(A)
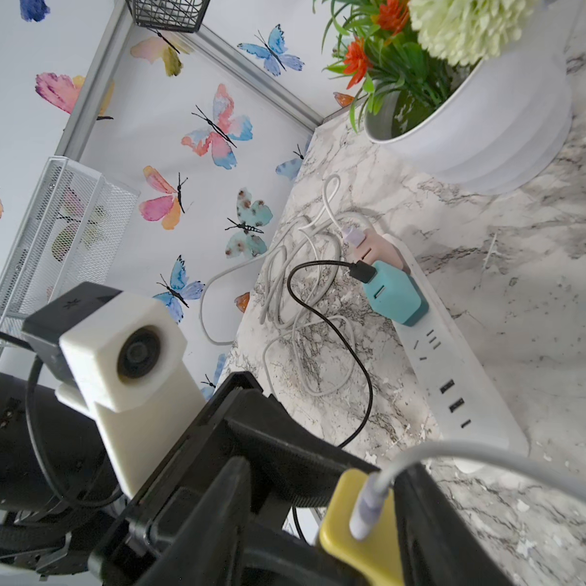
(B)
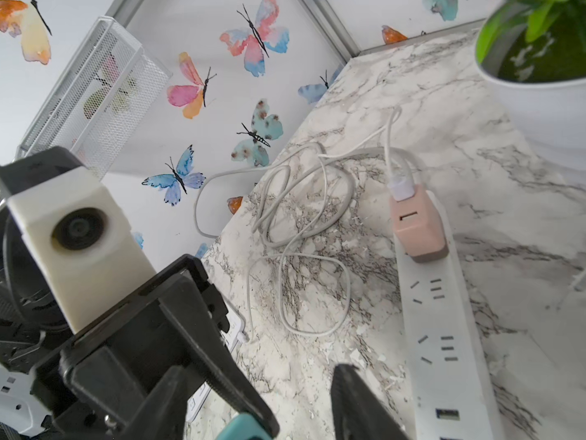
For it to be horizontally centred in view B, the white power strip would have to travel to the left.
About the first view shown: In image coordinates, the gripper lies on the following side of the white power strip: left.
